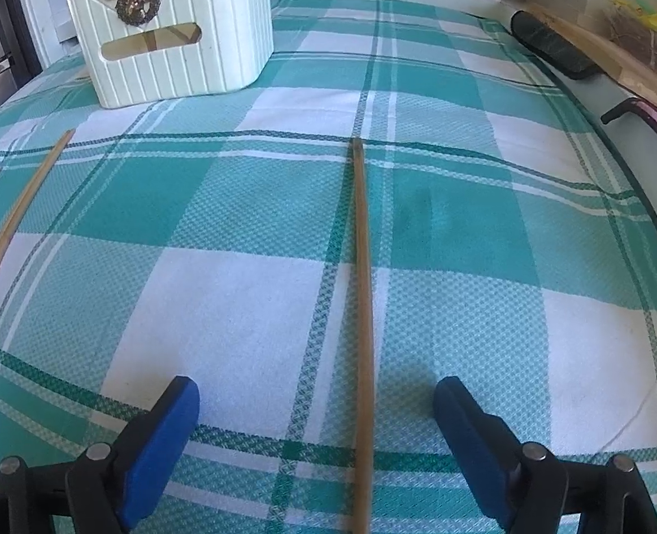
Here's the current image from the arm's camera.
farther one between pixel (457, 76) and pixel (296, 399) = pixel (457, 76)
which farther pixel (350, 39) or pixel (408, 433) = pixel (350, 39)
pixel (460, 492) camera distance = 9.3 centimetres
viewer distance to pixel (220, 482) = 9.5 centimetres
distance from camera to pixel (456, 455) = 8.6 centimetres
